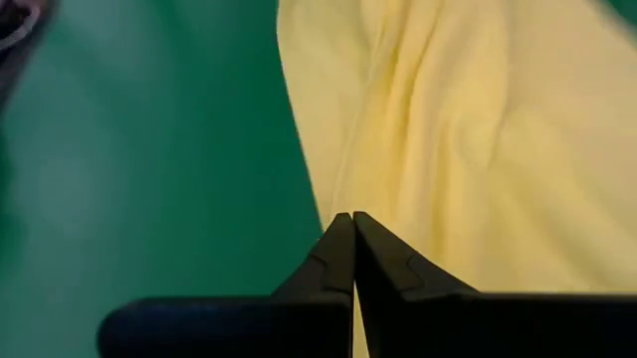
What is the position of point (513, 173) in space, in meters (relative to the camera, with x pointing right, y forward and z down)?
(0.118, 0.194, -0.004)

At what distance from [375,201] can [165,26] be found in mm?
259

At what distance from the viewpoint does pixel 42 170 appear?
0.24 meters

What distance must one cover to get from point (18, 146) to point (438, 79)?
324mm

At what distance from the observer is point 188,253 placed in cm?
19.4

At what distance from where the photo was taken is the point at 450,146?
0.20 m

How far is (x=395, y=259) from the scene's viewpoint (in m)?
0.07

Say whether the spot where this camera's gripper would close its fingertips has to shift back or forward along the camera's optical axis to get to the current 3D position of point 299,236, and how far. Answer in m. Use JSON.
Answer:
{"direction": "forward", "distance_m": 0.081}

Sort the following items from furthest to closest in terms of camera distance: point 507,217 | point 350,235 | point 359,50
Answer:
point 359,50, point 507,217, point 350,235

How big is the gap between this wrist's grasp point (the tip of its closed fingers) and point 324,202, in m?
0.09

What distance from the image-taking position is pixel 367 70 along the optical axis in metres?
0.24

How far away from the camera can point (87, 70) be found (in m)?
0.28

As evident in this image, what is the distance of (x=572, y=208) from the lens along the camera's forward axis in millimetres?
181

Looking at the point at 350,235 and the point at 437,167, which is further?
the point at 437,167

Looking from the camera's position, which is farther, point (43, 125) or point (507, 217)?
point (43, 125)

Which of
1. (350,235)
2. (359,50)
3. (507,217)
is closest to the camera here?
(350,235)

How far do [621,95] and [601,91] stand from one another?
0.45 inches

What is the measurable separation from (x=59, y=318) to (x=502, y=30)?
35.2cm

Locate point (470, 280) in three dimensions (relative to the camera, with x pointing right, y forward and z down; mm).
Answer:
(80, 168, 53)

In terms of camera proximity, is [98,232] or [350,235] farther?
[98,232]

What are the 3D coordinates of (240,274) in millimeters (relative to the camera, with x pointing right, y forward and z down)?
(-44, 183, 54)

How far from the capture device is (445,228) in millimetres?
182

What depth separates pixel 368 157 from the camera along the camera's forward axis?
0.679 ft

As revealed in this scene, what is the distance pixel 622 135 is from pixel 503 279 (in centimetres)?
12.5

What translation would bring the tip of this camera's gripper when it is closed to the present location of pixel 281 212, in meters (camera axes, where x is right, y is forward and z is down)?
(-0.033, 0.090, 0.001)

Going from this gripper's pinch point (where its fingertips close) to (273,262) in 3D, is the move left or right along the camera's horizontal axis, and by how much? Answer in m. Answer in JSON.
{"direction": "left", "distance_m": 0.036}
